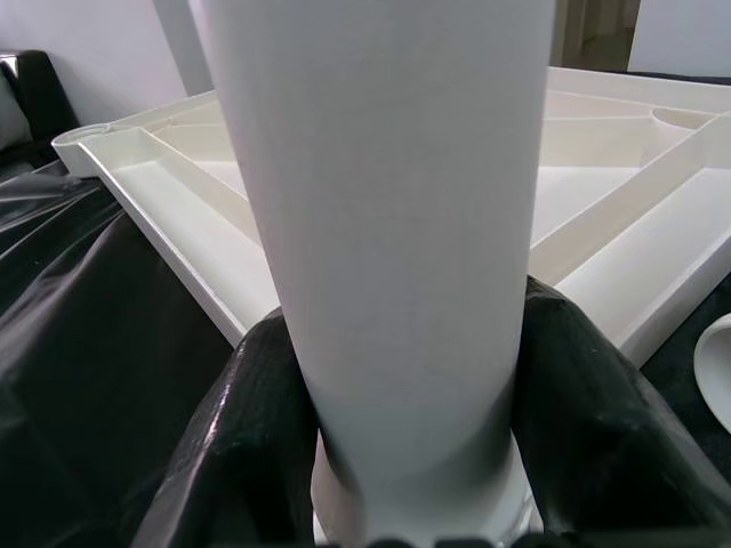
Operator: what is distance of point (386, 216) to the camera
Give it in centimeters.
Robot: Roughly 5.3 centimeters.
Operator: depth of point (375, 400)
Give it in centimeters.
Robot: Maybe 6.2 centimeters.
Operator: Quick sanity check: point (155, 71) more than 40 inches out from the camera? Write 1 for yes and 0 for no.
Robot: 0
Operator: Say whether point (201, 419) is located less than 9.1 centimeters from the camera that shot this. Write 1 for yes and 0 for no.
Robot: 1
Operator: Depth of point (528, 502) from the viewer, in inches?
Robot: It's roughly 3.3 inches from the lens.
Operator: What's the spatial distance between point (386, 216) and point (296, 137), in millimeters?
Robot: It's about 14 millimeters.
